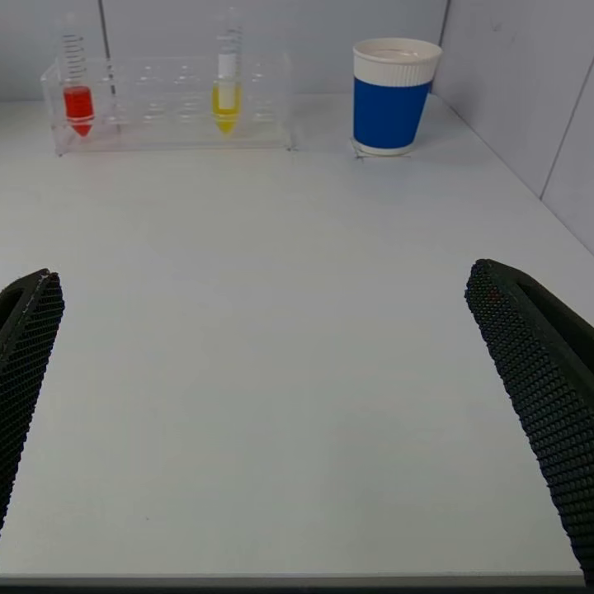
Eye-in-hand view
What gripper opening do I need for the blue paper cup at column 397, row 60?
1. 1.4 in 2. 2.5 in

2

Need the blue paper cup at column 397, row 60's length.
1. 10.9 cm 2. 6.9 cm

1

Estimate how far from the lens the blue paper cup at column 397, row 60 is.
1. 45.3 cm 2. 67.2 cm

1

